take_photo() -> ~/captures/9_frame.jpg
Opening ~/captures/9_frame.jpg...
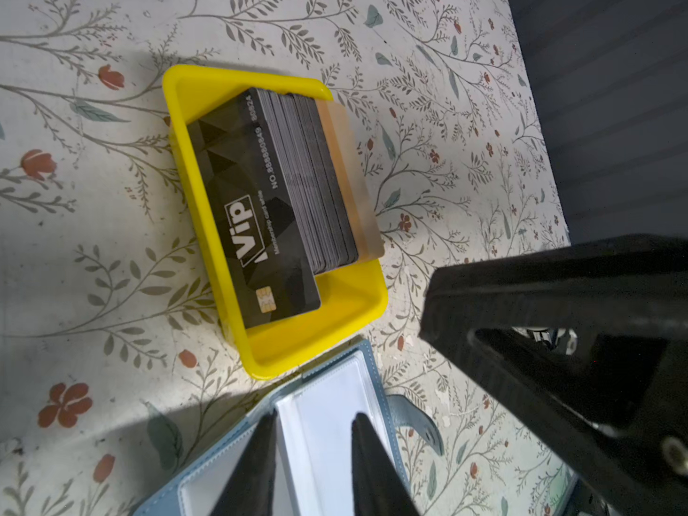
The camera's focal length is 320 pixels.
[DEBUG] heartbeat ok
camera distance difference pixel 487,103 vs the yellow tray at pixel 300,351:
28.5 centimetres
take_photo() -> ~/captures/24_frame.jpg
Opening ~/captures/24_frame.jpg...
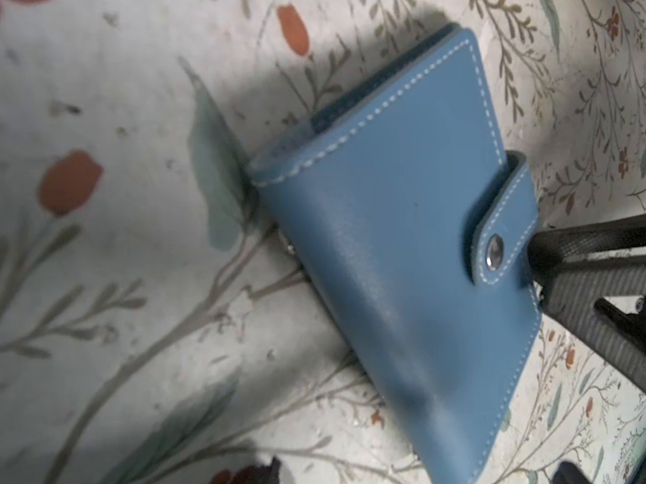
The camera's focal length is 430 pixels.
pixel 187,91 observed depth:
8.2 centimetres
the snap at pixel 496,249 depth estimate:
11.7 centimetres
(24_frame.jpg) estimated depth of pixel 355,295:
9.0 centimetres
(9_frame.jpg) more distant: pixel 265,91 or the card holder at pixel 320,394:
the card holder at pixel 320,394
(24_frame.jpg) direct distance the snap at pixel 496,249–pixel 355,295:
5.1 centimetres
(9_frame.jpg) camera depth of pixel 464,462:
28.0 centimetres
